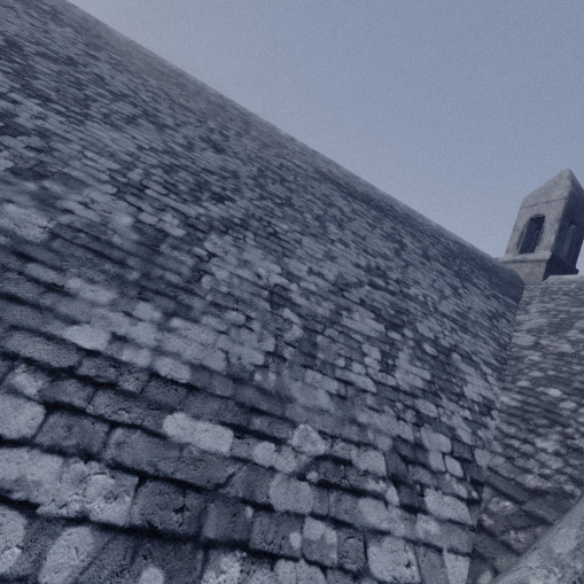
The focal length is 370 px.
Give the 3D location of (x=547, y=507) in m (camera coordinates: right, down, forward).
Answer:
(2.49, 2.08, 3.53)

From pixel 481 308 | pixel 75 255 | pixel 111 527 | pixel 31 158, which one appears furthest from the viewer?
pixel 481 308

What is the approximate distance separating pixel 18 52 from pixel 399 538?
306 inches

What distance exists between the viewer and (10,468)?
7.40ft

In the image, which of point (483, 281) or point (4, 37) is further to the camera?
point (483, 281)

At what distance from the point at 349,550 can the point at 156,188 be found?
4.31 meters

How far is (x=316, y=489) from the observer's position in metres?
3.08

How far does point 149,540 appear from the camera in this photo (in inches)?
92.1

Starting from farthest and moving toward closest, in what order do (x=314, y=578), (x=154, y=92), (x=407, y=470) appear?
(x=154, y=92), (x=407, y=470), (x=314, y=578)

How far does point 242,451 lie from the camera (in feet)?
9.79

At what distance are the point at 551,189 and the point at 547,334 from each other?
700 centimetres

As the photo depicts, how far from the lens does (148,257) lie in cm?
385

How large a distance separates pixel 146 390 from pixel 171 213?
234 centimetres

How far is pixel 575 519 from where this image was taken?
10.1 feet

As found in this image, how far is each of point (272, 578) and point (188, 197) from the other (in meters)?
4.13

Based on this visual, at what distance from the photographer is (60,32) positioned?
22.1 ft

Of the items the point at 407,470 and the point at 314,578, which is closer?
the point at 314,578

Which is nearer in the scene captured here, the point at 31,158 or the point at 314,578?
the point at 314,578

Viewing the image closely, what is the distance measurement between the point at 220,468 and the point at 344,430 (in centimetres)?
131

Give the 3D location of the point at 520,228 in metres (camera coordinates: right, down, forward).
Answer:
(7.69, -2.14, 11.82)

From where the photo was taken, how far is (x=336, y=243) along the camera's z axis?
6.16 meters

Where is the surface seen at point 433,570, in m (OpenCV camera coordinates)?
(1.18, 2.30, 3.10)

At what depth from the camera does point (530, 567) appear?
283cm
